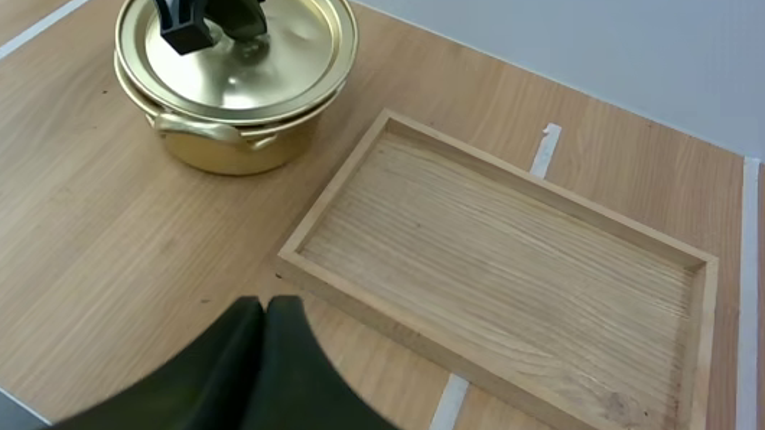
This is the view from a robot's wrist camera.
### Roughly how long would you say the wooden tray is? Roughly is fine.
about 0.26 meters

